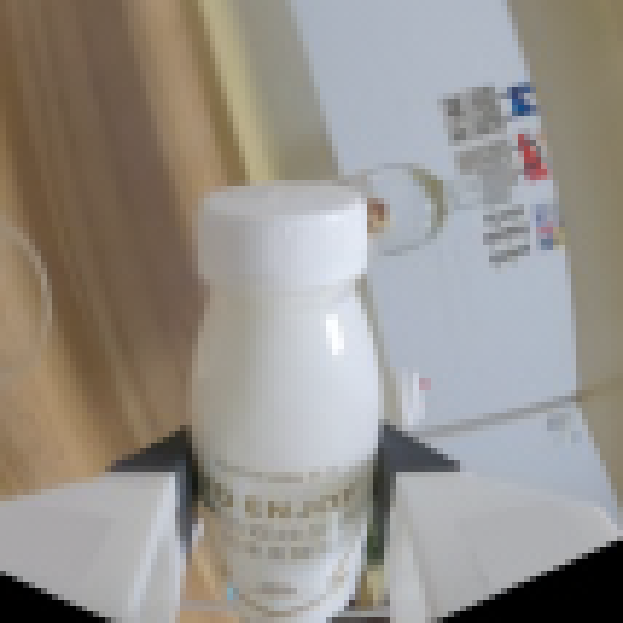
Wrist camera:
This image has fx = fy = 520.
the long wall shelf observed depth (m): no long wall shelf in this image
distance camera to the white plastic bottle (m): 0.093
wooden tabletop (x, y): (61, 142)
